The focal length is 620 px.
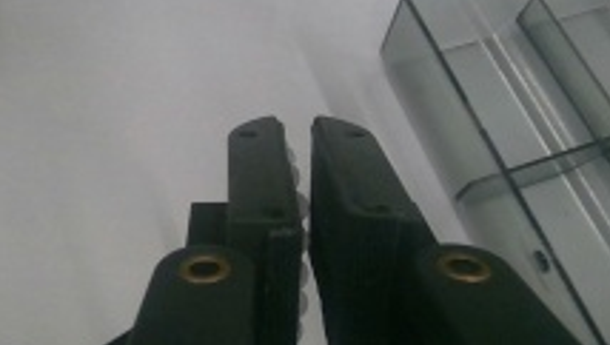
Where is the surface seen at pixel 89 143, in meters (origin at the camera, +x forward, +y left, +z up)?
(0.209, 0.075, 0.010)

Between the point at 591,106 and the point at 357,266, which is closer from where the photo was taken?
the point at 357,266

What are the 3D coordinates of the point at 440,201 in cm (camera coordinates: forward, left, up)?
(22.5, -4.6, -1.0)

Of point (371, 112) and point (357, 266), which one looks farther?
point (371, 112)

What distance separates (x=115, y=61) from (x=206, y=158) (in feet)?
0.17

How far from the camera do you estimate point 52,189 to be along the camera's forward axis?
0.658ft

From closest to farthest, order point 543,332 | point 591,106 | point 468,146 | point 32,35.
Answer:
point 543,332 → point 468,146 → point 32,35 → point 591,106

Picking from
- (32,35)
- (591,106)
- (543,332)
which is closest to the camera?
(543,332)

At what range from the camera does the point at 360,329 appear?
0.08 meters

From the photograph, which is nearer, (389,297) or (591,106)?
(389,297)

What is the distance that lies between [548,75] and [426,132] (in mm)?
61

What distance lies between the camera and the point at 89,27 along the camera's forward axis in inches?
8.97

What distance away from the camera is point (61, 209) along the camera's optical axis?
0.20 meters

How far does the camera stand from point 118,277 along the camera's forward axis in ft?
0.64

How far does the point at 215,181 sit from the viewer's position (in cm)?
21.3

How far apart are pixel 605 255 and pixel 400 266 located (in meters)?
0.17

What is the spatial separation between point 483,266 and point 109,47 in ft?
0.62

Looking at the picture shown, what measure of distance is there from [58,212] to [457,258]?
0.16 m

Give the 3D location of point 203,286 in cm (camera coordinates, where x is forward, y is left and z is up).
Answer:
(6.6, 1.1, -1.2)

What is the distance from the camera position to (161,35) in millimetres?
232

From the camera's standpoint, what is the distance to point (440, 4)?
0.21m

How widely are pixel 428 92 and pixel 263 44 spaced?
68mm

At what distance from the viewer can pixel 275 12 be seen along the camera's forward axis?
245mm
